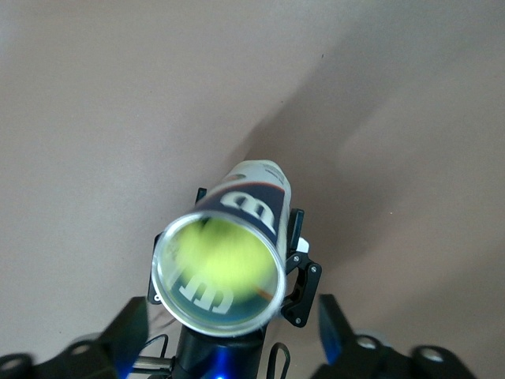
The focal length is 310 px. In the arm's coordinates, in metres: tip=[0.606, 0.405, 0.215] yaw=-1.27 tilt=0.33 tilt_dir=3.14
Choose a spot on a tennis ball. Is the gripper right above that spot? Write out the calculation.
Tennis ball: pixel (218, 250)
Where the gripper would land: (234, 301)
Error right in the image: about -0.014 m
Error up in the image: about 0.013 m
Image right, in the arm's axes = (cos(yaw), sin(yaw)) = (cos(-1.27), sin(-1.27)) = (0.296, -0.955)
Image up, in the arm's axes = (-sin(yaw), cos(yaw)) = (0.955, 0.296)
Move = error right * image right + error up * image up = -0.014 * (0.296, -0.955) + 0.013 * (0.955, 0.296) = (0.008, 0.017) m
Target = tip + move = (0.606, 0.405) + (0.008, 0.017) = (0.614, 0.422) m
Distance to move = sqrt(0.008^2 + 0.017^2) = 0.019 m
Lined up (within 0.02 m)? 0.019 < 0.02, so yes
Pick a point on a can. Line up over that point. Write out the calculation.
Can: pixel (251, 199)
Where the gripper would land: (234, 301)
Error right in the image: about 0.005 m
Error up in the image: about 0.041 m
Image right, in the arm's axes = (cos(yaw), sin(yaw)) = (cos(-1.27), sin(-1.27)) = (0.296, -0.955)
Image up, in the arm's axes = (-sin(yaw), cos(yaw)) = (0.955, 0.296)
Move = error right * image right + error up * image up = 0.005 * (0.296, -0.955) + 0.041 * (0.955, 0.296) = (0.041, 0.007) m
Target = tip + move = (0.606, 0.405) + (0.041, 0.007) = (0.647, 0.412) m
Distance to move = sqrt(0.041^2 + 0.007^2) = 0.042 m
Lined up before moving (within 0.02 m)? 0.042 >= 0.02, so no
